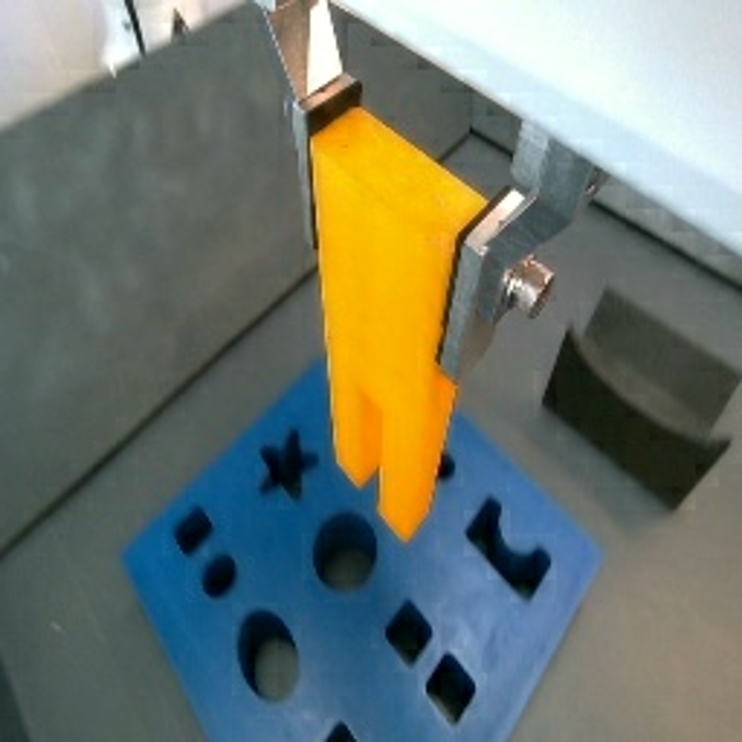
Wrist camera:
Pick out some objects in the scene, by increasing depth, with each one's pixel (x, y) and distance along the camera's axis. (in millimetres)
1. blue board with holes: [279, 598], 288 mm
2. dark gray curved block: [647, 395], 405 mm

